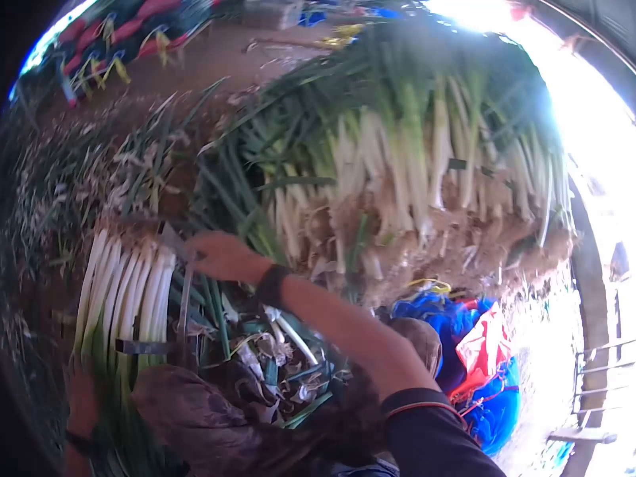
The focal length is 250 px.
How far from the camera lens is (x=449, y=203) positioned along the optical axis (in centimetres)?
60.7

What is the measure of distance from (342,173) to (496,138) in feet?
1.603

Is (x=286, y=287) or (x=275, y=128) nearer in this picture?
(x=286, y=287)

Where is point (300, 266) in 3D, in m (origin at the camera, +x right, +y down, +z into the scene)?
(-0.051, 0.083, 0.716)

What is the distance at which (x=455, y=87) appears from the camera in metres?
0.558

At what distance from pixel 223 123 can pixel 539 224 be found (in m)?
1.365

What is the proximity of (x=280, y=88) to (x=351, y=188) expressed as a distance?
0.618m

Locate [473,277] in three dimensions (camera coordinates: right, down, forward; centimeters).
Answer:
(52.7, 13.5, 70.3)

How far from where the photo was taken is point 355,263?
66.1 centimetres

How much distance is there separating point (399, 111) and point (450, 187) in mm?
258

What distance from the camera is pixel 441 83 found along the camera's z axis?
1.812ft

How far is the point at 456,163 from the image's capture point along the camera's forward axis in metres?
0.582

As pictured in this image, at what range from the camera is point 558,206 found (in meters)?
0.484

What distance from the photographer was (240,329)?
2.488ft

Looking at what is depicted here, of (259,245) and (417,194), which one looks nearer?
(417,194)

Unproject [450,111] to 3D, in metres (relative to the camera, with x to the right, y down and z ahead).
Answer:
(0.374, -0.381, 0.571)

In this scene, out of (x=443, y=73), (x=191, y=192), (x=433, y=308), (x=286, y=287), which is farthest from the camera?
(x=191, y=192)

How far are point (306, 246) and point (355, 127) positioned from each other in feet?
1.282

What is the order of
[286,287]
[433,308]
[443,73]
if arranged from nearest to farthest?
[286,287]
[443,73]
[433,308]

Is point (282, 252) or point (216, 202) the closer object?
point (282, 252)

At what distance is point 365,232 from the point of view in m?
0.612

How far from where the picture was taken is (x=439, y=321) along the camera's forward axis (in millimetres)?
752

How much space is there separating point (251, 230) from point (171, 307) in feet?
1.201
